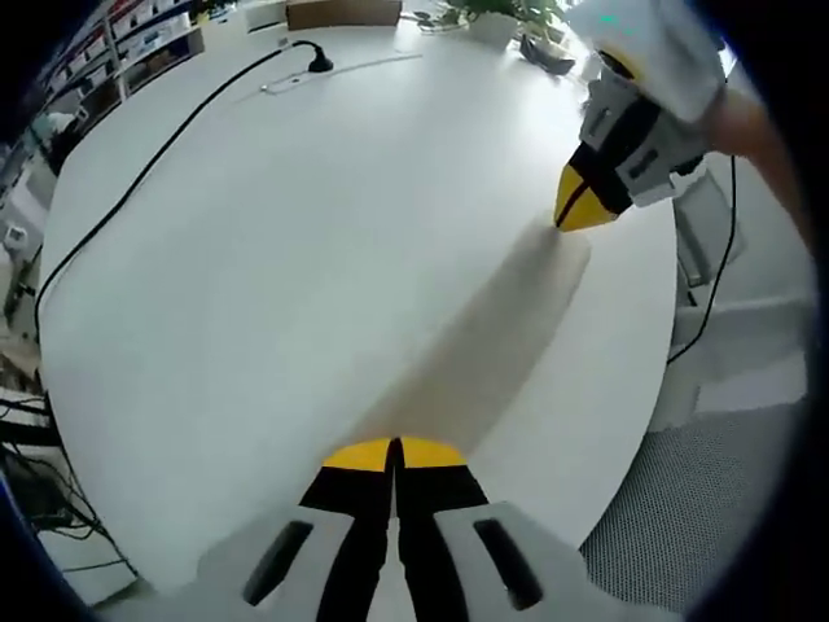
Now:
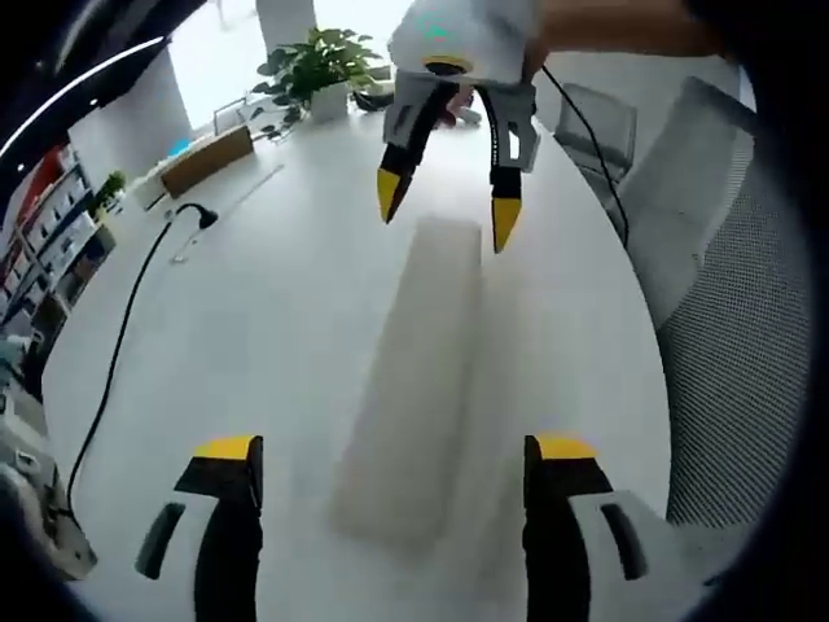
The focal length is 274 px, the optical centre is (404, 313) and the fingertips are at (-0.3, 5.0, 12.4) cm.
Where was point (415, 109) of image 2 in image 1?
[611, 116]
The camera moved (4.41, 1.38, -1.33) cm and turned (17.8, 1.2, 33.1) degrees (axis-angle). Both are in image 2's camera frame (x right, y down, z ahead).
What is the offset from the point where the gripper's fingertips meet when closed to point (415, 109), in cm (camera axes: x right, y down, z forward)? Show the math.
Same point in image 1: (611, 116)
Lens distortion: too large to triangulate
Depth by eye ≈ 15.6 cm
Right of the camera ≈ 0.8 cm
Down from the camera ≈ -14.6 cm
From the fingertips = (right, down, depth) - fingertips = (0.8, -14.6, 15.6) - (-0.3, 5.0, 12.4) = (1.1, -19.6, 3.2) cm
Between the fingers? no
